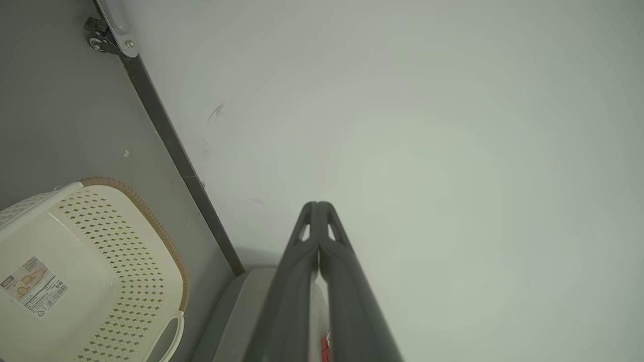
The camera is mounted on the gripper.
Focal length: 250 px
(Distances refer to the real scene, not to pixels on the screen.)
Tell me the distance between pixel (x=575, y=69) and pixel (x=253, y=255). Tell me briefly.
About 94.1 cm, straight-line.
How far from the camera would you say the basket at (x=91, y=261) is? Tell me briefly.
Around 42.1 cm.
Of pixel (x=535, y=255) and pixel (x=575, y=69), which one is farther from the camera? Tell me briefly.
Probably pixel (x=535, y=255).
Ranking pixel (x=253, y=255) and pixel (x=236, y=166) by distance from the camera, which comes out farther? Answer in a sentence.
Pixel (x=253, y=255) is deeper.
